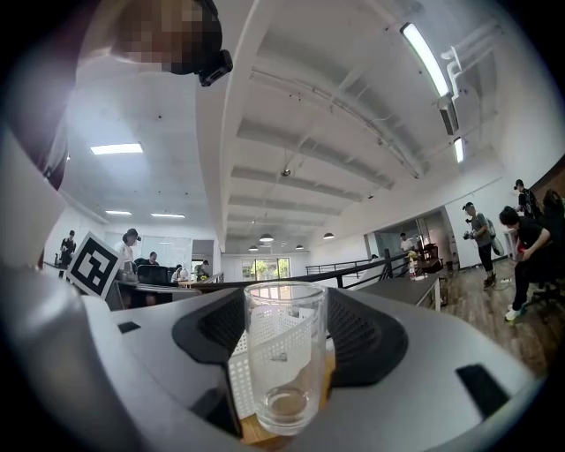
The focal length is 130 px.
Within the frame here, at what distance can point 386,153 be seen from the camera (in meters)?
2.810

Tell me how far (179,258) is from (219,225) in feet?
10.044

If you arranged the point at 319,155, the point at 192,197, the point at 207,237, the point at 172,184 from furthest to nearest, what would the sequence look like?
the point at 207,237
the point at 192,197
the point at 172,184
the point at 319,155

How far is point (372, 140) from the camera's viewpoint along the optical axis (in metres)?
2.350

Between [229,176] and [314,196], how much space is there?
3.167 m

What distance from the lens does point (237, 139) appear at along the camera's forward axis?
2474 mm

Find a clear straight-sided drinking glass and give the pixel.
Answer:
(285, 353)

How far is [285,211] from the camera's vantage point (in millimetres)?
5840

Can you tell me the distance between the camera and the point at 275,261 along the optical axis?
21.576 feet

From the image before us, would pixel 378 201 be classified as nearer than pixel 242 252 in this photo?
Yes

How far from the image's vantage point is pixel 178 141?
2129 mm

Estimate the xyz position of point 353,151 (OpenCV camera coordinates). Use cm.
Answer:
(164.2, -185.6, 288.2)

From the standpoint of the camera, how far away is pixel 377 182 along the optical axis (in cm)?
386.0

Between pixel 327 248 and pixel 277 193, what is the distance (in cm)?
382.8

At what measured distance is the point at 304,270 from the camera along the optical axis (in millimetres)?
6796

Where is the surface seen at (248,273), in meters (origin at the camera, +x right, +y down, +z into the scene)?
(-1.857, 2.260, 6.131)

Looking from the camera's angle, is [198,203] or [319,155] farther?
[198,203]

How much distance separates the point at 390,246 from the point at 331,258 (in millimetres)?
2786
